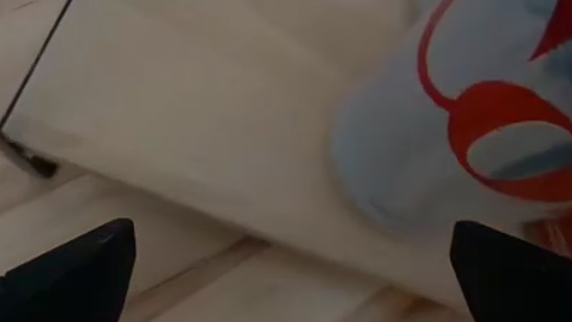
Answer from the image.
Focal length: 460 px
Input: Looking at this photo, what's the depth of the silver-and-red can at [509, 89]? In centimeters, please. Roughly is fine. Tell me briefly.
Output: It's about 11cm away.
Input: what's the real distance the plank at [223, 61] to the silver-and-red can at [509, 89]
In centimeters, please. Roughly is fine. Tell me briefly.
Output: Somewhere around 11cm.
Input: the depth at the surface at [538, 163]? In centimeters, please. Roughly is fine. Tell me briefly.
Output: 12cm.
Input: Estimate the real-world distance between the surface at [281, 119] and the surface at [538, 163]. In centimeters, please. Roughly is fine. Tell me briefly.
Output: Straight line: 9cm.
Input: How far away does the plank at [223, 61] sit from the point where this was shot? In centimeters, please. Roughly is fine. Tell me briefly.
Output: 18cm, roughly.
Input: Please report the distance between the lens and the surface at [48, 37]. In centimeters, please. Roughly is fine. Tell me briefly.
Output: About 16cm.
Input: Quick sanity check: the surface at [535, 318] more than 20cm out from the camera? True or false?
Output: false
Input: What's the length of the vector from the surface at [130, 321] to the surface at [228, 189]? In centimeters, please. Roughly is fine. Tell me briefly.
Output: It's about 7cm.
